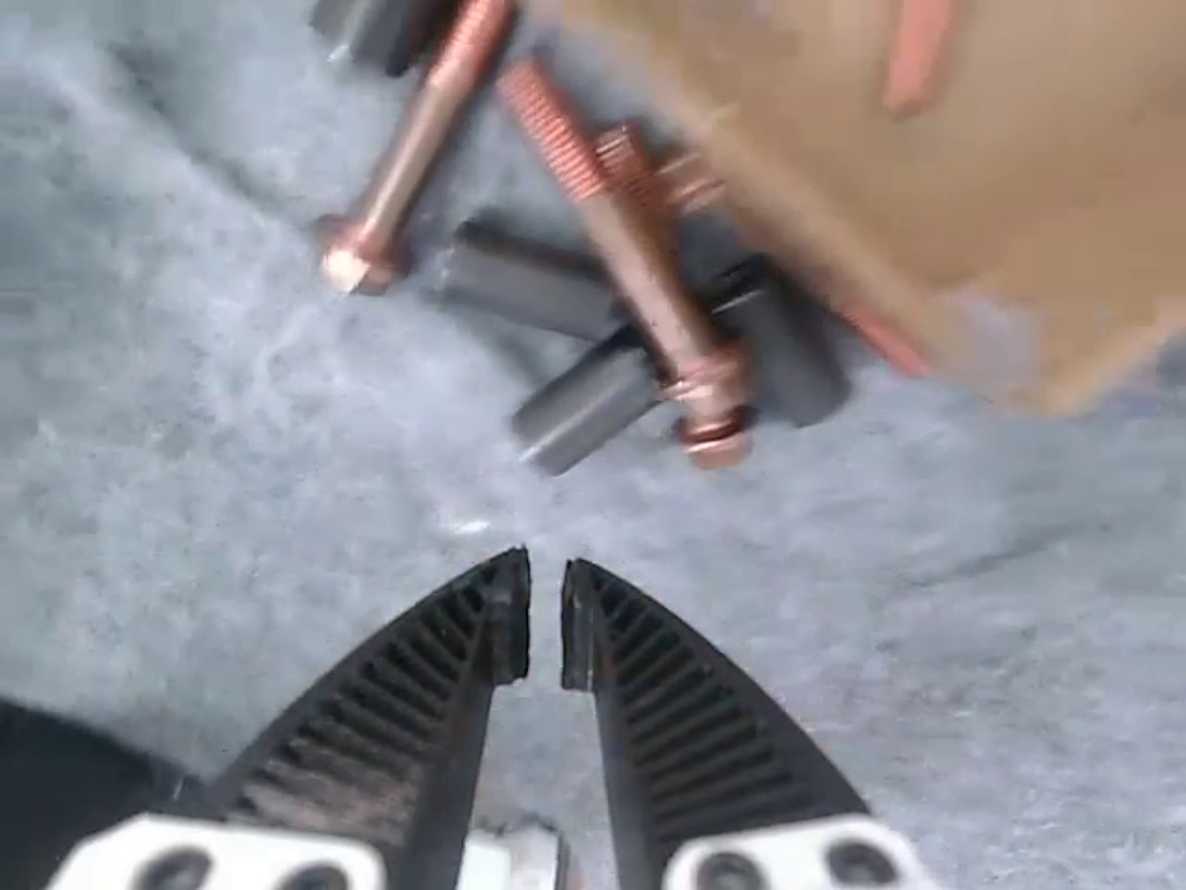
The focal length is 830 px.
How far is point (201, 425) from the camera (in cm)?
20.0
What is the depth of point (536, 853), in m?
0.26
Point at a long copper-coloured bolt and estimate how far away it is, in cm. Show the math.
Location: (701, 366)
Edges: (537, 62), (742, 455)
Size in the image = sqrt((742 - 537)**2 + (455 - 62)**2) = 443 px
Real size ~ 8.8 cm
Distance from the camera = focal length * real size / size in the image = 830 * 8.8 / 443 = 16.5 cm
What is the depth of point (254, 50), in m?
0.16
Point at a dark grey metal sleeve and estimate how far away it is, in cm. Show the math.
Location: (606, 390)
Edges: (562, 376), (611, 439)
Size in the image = sqrt((611 - 562)**2 + (439 - 376)**2) = 80 px
Real size ~ 1.7 cm
Distance from the camera = focal length * real size / size in the image = 830 * 1.7 / 80 = 17.6 cm
